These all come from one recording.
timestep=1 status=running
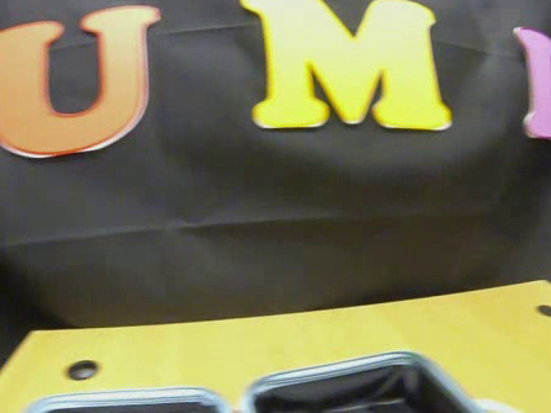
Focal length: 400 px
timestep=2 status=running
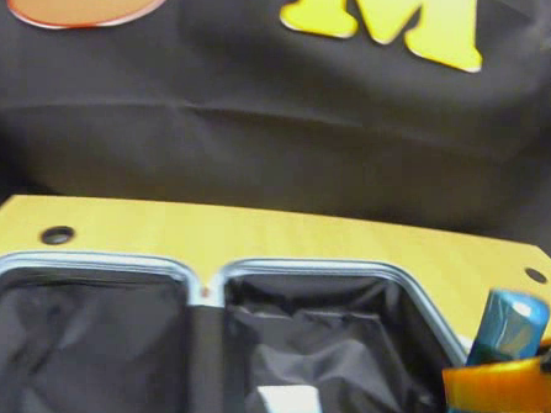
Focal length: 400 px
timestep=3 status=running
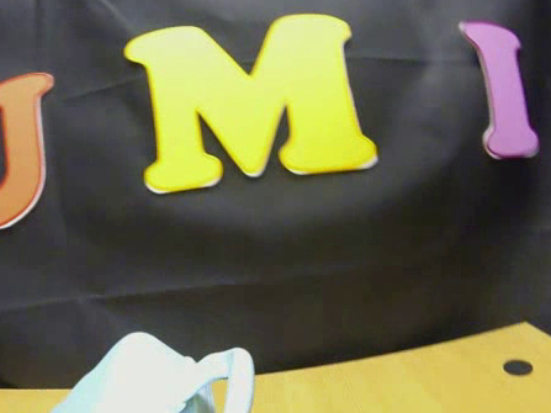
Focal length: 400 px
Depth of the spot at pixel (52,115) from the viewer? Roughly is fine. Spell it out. Twenty-one inches
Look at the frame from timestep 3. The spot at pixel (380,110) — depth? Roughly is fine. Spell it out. Twenty-three inches
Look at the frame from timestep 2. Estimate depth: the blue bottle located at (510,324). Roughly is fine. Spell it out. Eight inches
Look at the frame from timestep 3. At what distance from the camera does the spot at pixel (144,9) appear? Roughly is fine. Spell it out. Twenty-two inches
